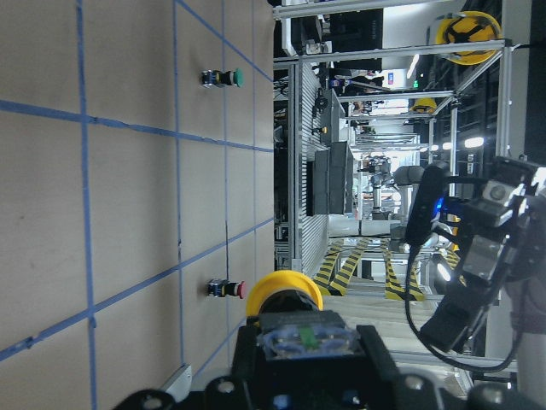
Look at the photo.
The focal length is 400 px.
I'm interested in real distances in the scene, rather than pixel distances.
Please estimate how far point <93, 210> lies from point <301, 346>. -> ~44.0 cm.
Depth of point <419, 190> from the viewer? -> ~37.9 cm.
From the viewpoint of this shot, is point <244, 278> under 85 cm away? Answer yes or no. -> No.
